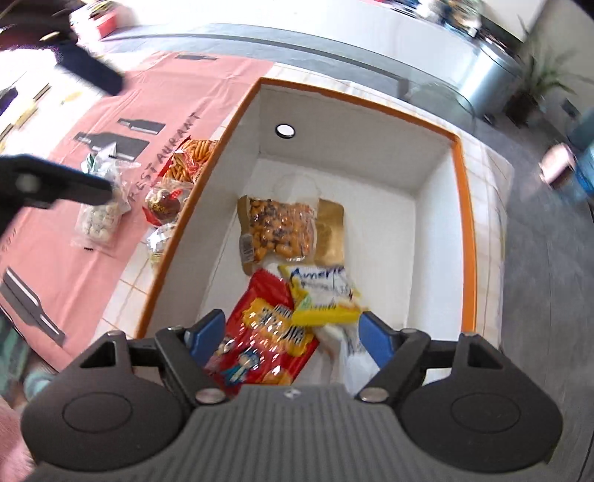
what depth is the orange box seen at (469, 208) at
Approx. 0.206 meters.
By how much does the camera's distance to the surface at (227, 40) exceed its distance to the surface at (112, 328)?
Approx. 0.951 meters.
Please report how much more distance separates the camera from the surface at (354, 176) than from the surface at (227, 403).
Approx. 0.282 meters.
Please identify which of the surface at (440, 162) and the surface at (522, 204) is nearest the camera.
The surface at (440, 162).
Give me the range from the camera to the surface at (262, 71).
Approx. 0.422 meters.
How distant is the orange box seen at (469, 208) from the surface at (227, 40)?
Approx. 1.590 meters.
